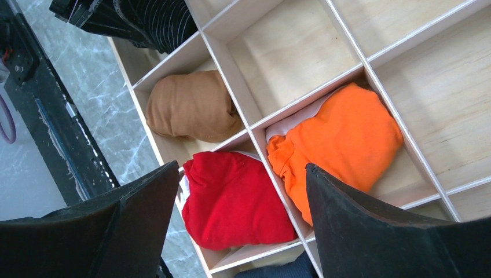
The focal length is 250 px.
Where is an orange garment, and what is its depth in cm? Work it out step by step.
Location: (347, 140)
Edges: (285, 187), (389, 115)
Size in pixels = sqrt((389 - 285)^2 + (187 - 115)^2) = 126 px
True size: about 10.2 cm
Distance from the camera = focal length * true size / size in pixels = 250 * 10.2 / 126 = 20.2 cm
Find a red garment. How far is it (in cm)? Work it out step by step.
Location: (234, 212)
Edges: (231, 152), (241, 245)
Size in pixels = sqrt((241 - 231)^2 + (245 - 152)^2) = 94 px
True size: about 8.9 cm
Distance from the camera = focal length * true size / size in pixels = 250 * 8.9 / 94 = 23.7 cm
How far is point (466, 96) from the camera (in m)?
0.201
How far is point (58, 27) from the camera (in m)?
0.420
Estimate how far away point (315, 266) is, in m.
0.212
